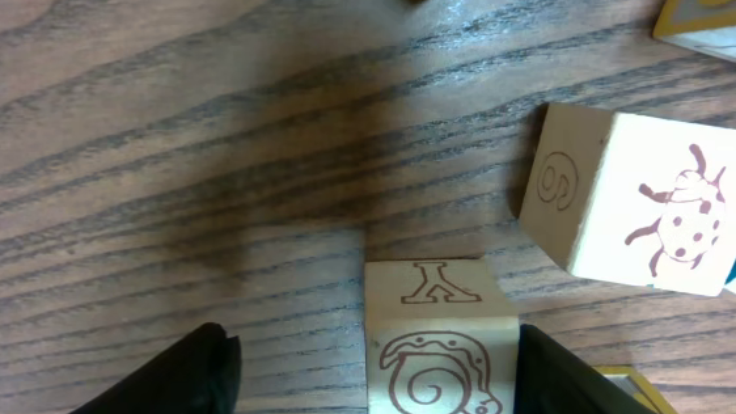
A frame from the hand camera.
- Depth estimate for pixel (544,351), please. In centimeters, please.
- 8.0 cm.
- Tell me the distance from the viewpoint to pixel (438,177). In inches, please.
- 4.1 in.
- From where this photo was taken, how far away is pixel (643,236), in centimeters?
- 7.6 cm.
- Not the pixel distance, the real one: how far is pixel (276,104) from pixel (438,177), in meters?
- 0.042 m.
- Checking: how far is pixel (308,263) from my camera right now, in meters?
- 0.111 m.
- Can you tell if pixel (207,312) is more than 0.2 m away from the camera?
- No.
